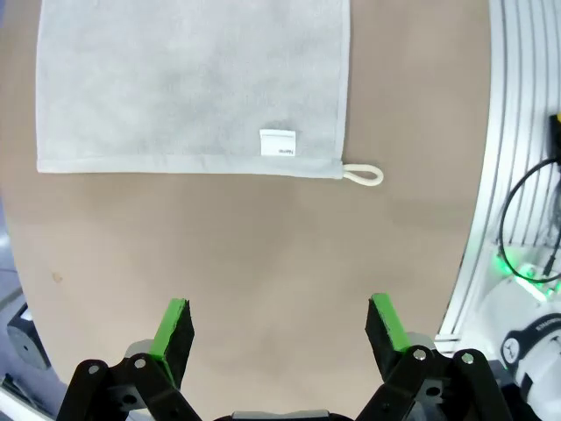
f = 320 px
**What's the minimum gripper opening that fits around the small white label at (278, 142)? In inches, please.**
1.2 in

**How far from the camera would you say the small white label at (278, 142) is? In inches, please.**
10.9 in

